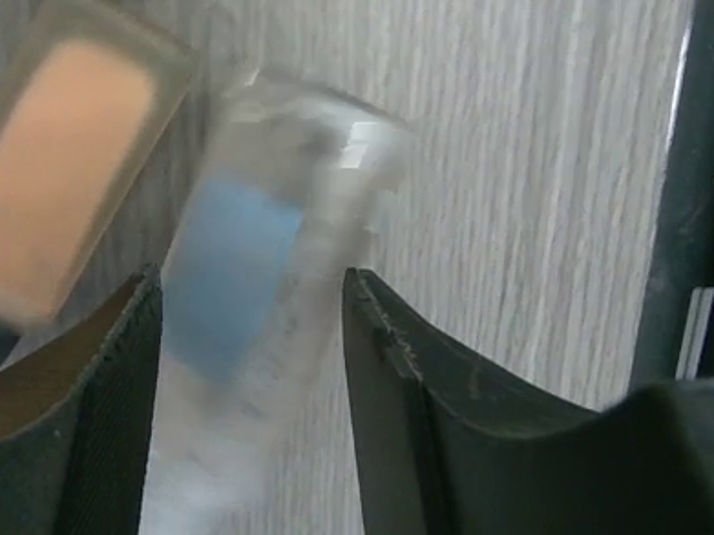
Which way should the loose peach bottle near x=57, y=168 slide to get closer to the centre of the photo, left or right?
right
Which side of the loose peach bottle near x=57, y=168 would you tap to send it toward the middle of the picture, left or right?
left
